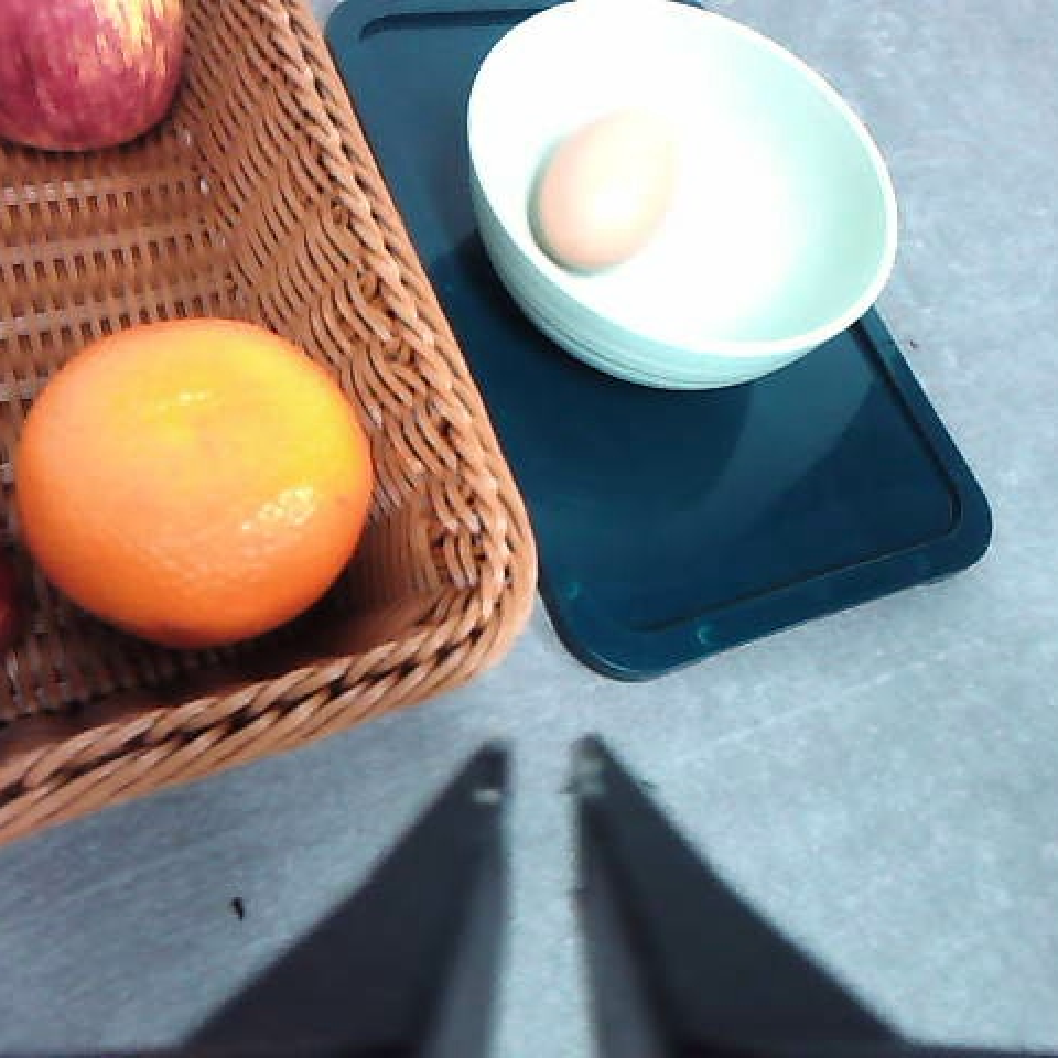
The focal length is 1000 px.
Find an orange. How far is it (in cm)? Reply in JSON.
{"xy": [195, 468], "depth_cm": 20.7}
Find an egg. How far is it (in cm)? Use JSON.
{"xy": [605, 186], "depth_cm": 33.6}
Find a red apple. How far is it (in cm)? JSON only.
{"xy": [56, 76], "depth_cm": 26.1}
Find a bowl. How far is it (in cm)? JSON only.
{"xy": [772, 252], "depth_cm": 34.8}
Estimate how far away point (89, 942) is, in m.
0.230
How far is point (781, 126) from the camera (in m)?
0.347
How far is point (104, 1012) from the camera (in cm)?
22.5
